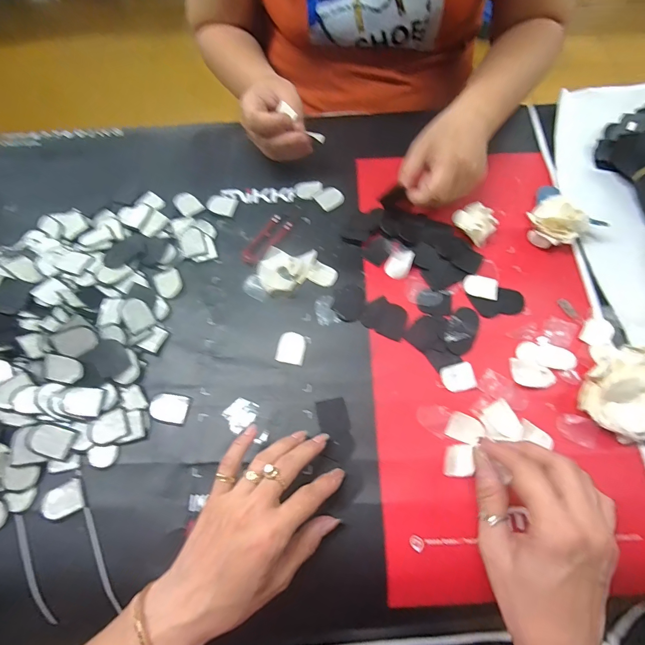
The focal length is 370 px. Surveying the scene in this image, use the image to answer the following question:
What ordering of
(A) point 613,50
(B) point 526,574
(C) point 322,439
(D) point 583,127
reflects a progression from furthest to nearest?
1. (A) point 613,50
2. (D) point 583,127
3. (C) point 322,439
4. (B) point 526,574

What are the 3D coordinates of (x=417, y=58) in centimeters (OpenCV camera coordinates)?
(11.9, -33.1, 46.9)

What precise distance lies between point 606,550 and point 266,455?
0.220 metres

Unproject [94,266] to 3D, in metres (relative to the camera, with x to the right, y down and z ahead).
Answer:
(-0.232, -0.057, 0.380)

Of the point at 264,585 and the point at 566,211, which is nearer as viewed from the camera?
the point at 264,585

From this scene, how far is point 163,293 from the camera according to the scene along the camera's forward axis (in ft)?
1.248

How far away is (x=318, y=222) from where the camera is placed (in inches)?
16.45

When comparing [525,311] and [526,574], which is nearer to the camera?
[526,574]

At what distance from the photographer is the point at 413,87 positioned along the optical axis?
0.495 metres

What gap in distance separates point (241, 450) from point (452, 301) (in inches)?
9.49

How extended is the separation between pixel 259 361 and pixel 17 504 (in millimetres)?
230

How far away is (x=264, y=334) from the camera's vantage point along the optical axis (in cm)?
36.7

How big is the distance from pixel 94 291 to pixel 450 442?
1.202 ft

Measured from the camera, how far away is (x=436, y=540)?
0.297 m

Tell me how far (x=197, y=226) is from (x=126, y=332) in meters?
0.135

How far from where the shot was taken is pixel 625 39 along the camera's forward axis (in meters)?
1.641

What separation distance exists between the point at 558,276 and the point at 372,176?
0.739ft

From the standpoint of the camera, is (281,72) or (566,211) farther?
(281,72)

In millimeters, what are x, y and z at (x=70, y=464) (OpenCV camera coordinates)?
(-218, 123, 323)

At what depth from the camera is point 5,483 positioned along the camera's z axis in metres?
0.310

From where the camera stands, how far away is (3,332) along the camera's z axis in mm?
343

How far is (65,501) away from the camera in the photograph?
309mm

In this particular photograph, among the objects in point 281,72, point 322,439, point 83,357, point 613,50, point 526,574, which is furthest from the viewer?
point 613,50
